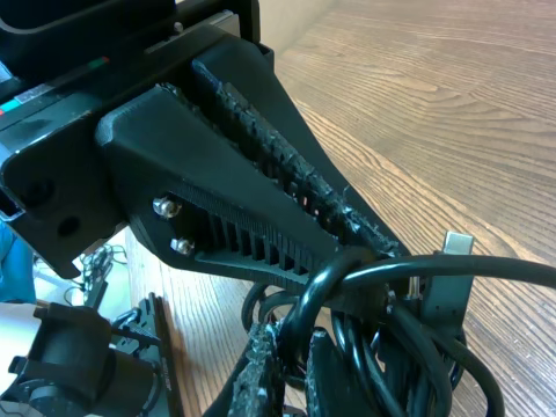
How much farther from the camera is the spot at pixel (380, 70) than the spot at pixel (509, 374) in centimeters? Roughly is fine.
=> 33
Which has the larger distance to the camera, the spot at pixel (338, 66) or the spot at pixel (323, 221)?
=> spot at pixel (338, 66)
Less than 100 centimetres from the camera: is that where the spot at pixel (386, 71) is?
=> yes
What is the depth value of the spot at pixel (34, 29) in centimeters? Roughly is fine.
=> 9
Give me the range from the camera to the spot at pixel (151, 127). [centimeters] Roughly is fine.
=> 9
